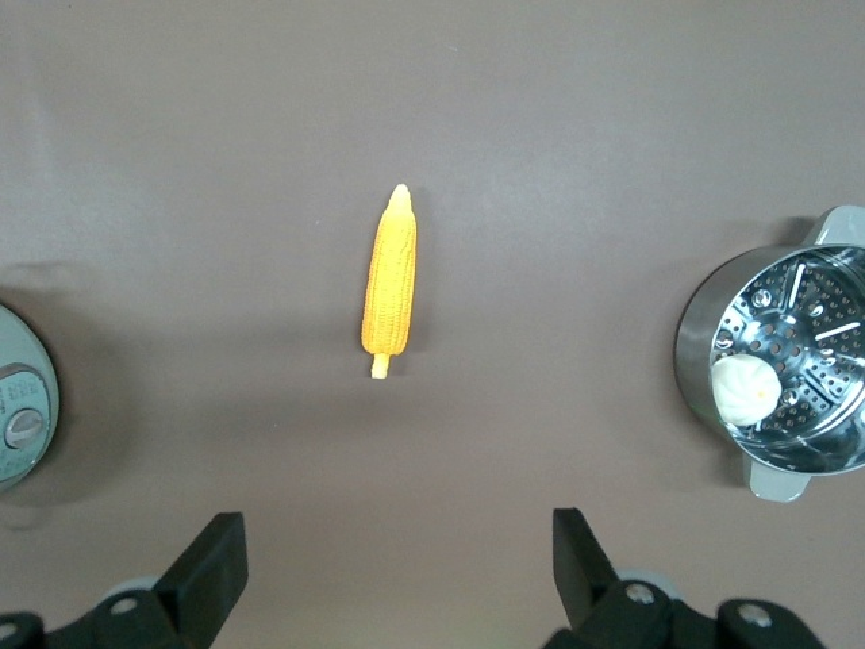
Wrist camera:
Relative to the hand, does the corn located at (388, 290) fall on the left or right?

left

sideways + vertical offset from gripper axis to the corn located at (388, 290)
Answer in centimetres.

left 3.4, up 5.3

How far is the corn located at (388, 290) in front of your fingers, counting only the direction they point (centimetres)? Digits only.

39.2

